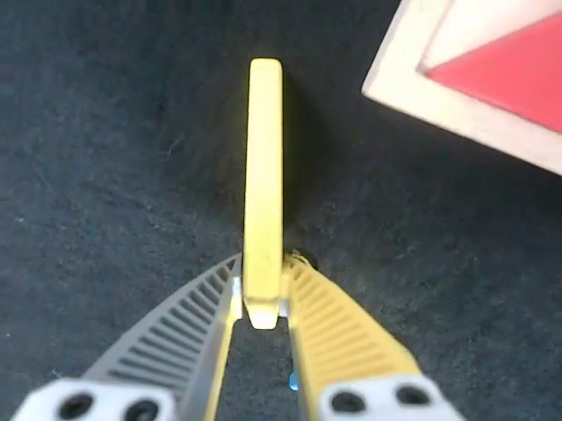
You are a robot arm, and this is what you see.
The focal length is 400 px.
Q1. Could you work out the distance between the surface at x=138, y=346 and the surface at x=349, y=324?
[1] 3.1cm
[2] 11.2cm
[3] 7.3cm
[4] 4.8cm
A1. [4] 4.8cm

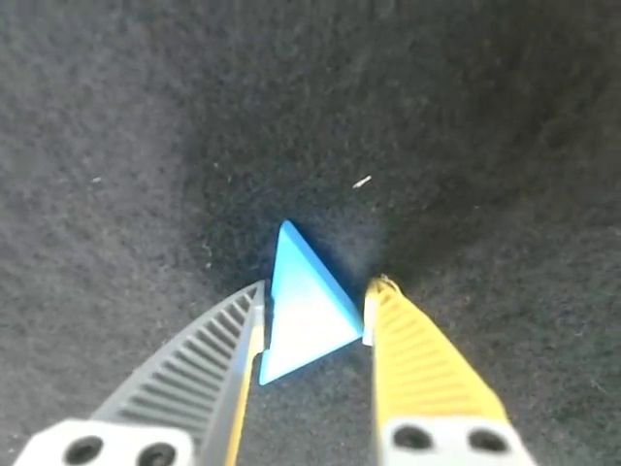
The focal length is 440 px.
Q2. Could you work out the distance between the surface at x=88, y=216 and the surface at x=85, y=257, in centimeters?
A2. 1.1cm

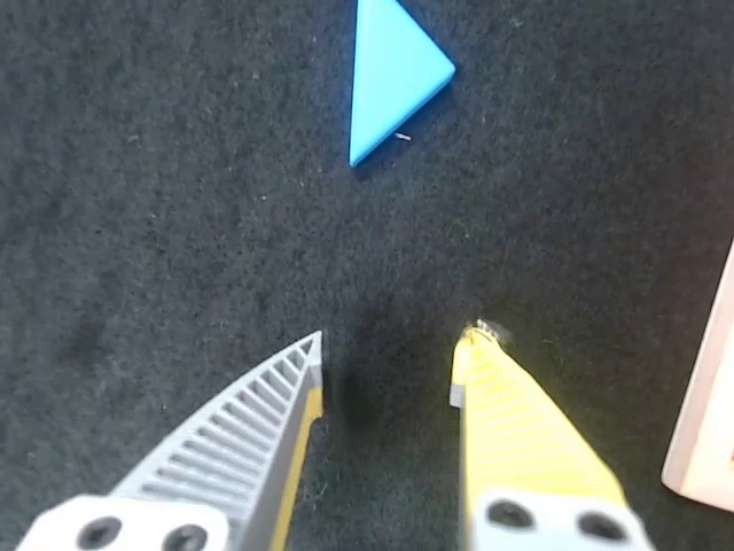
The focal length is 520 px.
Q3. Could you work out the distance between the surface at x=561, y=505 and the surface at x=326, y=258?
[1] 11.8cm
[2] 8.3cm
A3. [2] 8.3cm

